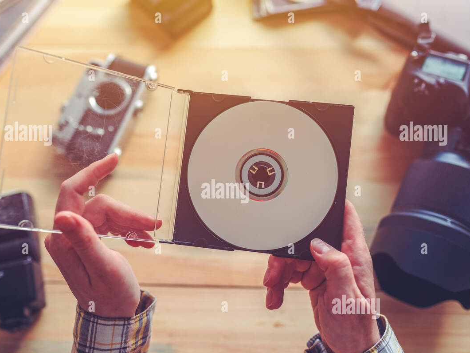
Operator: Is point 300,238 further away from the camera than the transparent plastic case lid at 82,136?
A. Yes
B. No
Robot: B
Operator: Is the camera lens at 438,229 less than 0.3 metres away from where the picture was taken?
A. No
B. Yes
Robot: A
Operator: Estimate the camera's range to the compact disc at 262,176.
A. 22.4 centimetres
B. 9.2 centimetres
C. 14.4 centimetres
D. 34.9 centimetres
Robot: D
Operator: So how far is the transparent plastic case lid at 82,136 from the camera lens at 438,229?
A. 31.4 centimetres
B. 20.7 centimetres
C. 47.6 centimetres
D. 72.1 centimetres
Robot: A
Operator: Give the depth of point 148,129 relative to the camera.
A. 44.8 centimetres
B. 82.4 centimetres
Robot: A
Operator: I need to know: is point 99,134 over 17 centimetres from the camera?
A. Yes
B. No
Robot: A
